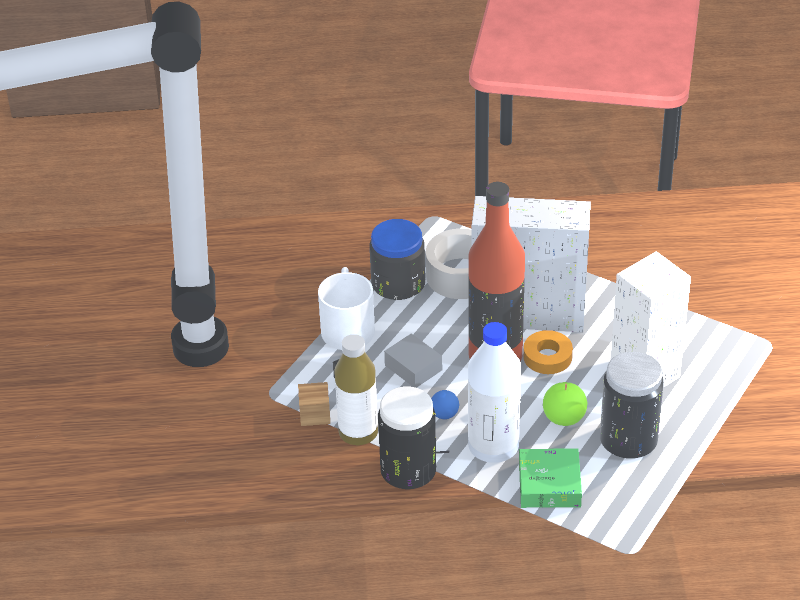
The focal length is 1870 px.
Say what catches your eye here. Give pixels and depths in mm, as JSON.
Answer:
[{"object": "block", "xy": [413, 360], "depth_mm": 2596}, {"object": "bottle", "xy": [496, 275], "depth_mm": 2489}]

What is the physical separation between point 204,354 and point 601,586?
3.555 ft

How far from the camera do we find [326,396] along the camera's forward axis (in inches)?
99.68

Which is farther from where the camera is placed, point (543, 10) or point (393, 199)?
point (393, 199)

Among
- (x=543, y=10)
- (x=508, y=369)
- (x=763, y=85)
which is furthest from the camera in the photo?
(x=763, y=85)

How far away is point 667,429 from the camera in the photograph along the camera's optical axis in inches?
99.48

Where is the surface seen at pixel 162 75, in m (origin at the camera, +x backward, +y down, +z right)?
(-2.324, -0.279, -0.295)

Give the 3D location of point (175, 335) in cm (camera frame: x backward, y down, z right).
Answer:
(-263.6, 5.0, -31.6)

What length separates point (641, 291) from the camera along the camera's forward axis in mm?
2450

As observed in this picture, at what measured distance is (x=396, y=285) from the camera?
2.701m

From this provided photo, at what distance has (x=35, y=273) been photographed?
2.792 m

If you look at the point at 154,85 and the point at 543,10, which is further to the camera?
the point at 154,85

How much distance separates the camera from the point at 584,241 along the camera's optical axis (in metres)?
2.552

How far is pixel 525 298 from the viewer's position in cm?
263.6

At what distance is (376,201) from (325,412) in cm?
169.3

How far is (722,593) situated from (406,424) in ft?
3.923

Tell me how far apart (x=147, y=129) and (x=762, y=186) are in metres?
1.907

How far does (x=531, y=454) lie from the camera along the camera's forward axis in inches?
96.92
